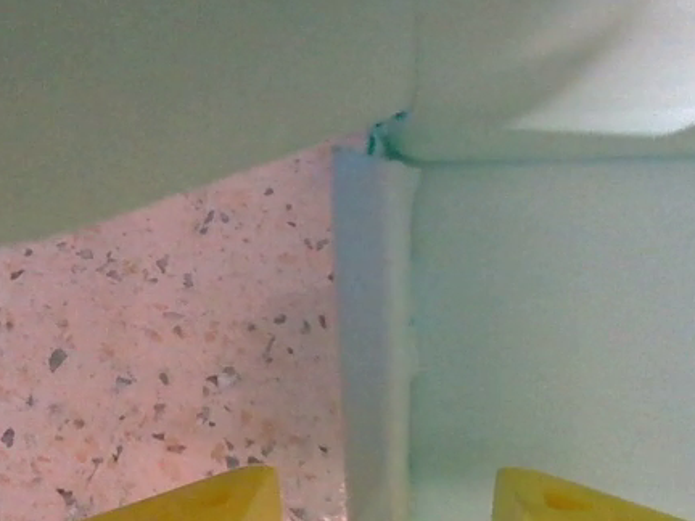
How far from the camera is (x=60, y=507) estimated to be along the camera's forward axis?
0.121 m

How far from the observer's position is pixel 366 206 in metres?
0.107

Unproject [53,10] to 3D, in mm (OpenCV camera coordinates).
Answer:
(-49, -42, 107)

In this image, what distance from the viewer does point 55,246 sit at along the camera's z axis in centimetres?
11.5

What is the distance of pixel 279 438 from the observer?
0.115 metres

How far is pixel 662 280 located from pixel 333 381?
60 mm

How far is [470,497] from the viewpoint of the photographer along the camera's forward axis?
0.113 m

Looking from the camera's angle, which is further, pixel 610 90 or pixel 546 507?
pixel 610 90

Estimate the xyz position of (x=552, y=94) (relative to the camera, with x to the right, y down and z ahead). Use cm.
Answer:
(3.4, -2.7, 10.2)

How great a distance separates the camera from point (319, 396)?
0.114 meters

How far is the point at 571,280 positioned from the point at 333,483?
57 millimetres

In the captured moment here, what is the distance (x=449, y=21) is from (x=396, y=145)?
2.2 centimetres

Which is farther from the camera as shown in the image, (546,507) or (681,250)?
(681,250)

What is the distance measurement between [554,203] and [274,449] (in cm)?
6.7

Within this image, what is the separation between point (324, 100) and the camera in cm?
10.5

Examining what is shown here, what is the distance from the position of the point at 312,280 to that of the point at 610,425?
5.9cm

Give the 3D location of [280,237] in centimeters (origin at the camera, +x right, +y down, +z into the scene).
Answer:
(-1.2, -0.4, 11.1)

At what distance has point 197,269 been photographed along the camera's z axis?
0.371 feet

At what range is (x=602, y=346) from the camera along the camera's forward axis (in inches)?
4.23

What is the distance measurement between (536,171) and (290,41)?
46 millimetres
